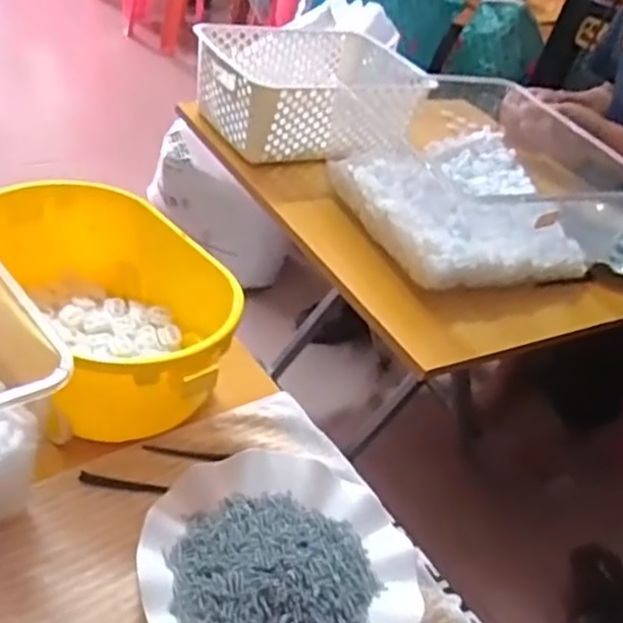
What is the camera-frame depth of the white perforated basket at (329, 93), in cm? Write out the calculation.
Edges: (195, 88), (435, 87)
True size across the view ≈ 34.1 cm
Apparent size = √((435 − 195)² + (88 − 87)²) = 240 px
Focal length ≈ 700 px
Depth = focal length × true size ÷ apparent size = 700 × 34.1 ÷ 240 = 99.5 cm
